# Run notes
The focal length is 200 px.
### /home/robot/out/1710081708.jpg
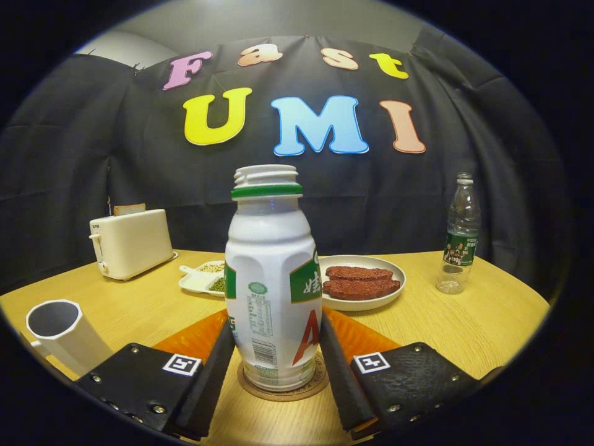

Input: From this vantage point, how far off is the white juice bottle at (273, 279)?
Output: The image puts the white juice bottle at (273, 279) at a depth of 9.2cm.
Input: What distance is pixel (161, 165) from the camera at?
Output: From the look of it, pixel (161, 165) is 76.2cm from the camera.
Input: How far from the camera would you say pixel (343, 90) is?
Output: The z-distance from the camera to pixel (343, 90) is 67.5cm.
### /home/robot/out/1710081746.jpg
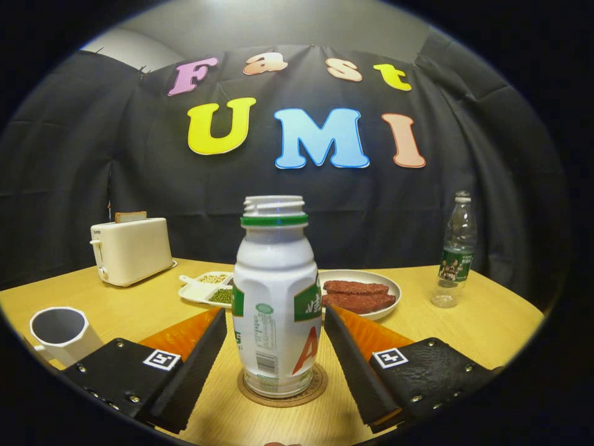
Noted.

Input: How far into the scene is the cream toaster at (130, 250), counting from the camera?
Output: The range from the camera to the cream toaster at (130, 250) is 38.2cm.
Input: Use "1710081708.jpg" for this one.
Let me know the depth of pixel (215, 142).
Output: The z-distance from the camera to pixel (215, 142) is 73.9cm.
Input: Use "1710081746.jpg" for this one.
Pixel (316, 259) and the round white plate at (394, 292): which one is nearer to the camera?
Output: Weighing pixel (316, 259) against the round white plate at (394, 292) for camera distance, the nearer is the round white plate at (394, 292).
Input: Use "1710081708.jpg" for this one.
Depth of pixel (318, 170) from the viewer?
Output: From the lens, pixel (318, 170) is about 72.4cm away.
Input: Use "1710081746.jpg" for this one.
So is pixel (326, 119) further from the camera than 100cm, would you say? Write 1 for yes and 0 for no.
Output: 0
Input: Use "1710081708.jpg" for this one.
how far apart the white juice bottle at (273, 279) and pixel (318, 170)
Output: Between the white juice bottle at (273, 279) and pixel (318, 170), the distance is 68.6cm.
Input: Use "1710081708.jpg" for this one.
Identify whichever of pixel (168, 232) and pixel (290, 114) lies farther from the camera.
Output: Seen from the camera, of pixel (168, 232) and pixel (290, 114) the further one is pixel (290, 114).
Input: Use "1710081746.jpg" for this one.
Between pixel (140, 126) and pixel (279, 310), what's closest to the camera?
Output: Of pixel (140, 126) and pixel (279, 310), nearest the camera position is pixel (279, 310).
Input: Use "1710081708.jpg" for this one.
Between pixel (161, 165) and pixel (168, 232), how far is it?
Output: The straight-line distance between pixel (168, 232) and pixel (161, 165) is 46.8cm.
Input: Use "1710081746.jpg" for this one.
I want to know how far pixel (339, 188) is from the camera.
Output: The camera sees pixel (339, 188) at a depth of 73.9cm.
